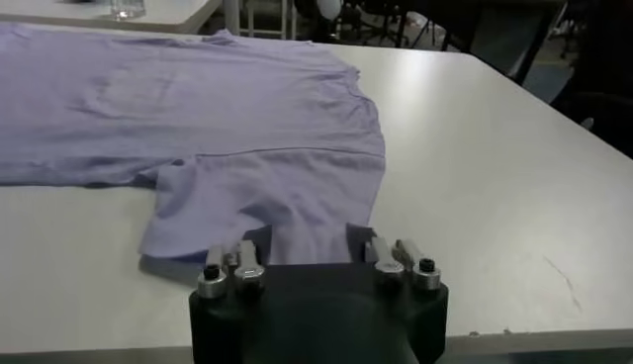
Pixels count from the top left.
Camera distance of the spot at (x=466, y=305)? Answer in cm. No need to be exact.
22 centimeters
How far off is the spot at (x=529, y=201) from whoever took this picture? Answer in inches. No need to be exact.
12 inches
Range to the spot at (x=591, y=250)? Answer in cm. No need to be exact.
27 centimeters
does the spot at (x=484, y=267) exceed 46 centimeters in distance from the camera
No
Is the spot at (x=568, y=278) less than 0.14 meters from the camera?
No
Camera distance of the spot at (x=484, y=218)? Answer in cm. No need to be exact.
29 centimeters
